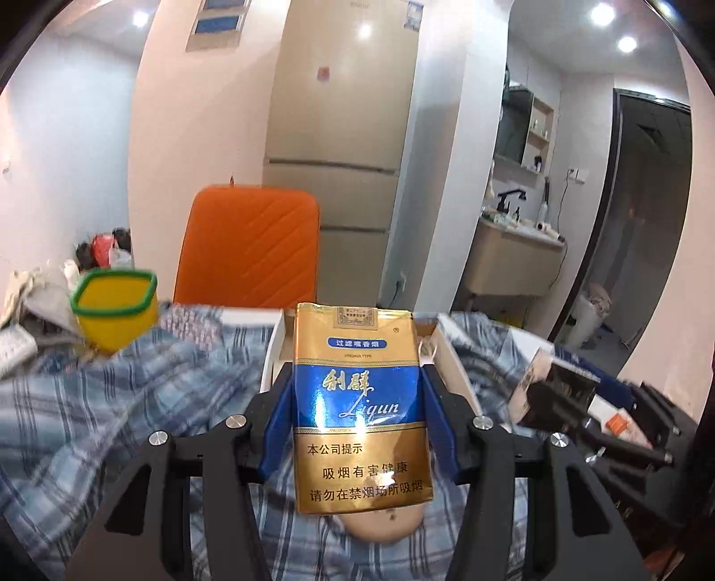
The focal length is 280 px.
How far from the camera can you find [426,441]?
98 millimetres

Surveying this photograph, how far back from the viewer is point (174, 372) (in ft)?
0.831

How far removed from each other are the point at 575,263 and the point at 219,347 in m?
2.094

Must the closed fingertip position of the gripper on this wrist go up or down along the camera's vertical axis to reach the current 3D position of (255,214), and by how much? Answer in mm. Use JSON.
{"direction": "up", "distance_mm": 229}

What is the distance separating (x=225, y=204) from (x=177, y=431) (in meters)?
0.540

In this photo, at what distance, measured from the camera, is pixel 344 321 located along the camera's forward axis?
11.3 cm

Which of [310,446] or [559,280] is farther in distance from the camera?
[559,280]

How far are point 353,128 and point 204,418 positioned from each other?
97.7 cm

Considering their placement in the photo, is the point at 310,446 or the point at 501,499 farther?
the point at 310,446

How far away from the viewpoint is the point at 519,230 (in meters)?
1.301

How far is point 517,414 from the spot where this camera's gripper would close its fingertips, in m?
0.109

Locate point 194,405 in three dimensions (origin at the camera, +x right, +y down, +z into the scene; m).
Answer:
(-0.167, 0.110, 0.233)

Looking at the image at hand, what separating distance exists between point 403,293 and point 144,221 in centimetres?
162.2

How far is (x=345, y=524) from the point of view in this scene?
0.172 meters

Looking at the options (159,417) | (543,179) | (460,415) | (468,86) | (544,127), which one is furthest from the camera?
(543,179)

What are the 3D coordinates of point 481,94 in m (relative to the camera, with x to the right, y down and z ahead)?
(0.578, -0.938, 0.902)

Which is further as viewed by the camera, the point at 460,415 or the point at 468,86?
the point at 468,86

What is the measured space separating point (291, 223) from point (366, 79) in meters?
0.675

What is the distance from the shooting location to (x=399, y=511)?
18.3cm

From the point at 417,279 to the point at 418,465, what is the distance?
1.335 meters

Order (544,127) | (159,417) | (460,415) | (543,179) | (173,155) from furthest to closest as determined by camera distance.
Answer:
(543,179), (544,127), (173,155), (159,417), (460,415)

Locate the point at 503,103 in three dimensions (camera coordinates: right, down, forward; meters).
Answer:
(0.959, -1.262, 1.254)

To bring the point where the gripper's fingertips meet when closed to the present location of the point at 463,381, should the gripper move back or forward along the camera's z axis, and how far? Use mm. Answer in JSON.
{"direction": "forward", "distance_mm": 186}

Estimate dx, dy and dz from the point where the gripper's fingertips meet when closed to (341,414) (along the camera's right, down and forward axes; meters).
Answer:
(-0.005, 0.008, -0.035)

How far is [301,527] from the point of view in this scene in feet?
0.565

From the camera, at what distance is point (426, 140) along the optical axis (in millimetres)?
1231

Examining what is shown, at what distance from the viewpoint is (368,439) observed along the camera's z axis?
9.3 cm
